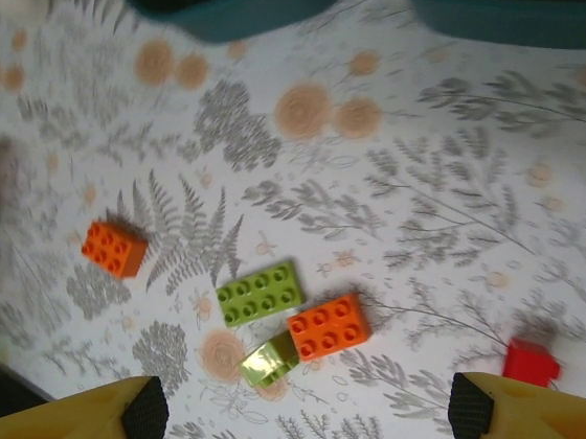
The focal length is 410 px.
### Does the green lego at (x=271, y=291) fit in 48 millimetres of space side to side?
yes

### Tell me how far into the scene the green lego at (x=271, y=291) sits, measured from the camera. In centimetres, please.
29.3 centimetres

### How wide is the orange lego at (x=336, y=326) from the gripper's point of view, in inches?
1.2 inches

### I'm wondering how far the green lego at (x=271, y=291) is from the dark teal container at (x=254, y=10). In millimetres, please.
188 millimetres

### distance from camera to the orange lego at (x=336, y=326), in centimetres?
26.5 centimetres

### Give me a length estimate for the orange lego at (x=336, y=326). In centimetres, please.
4.9 centimetres

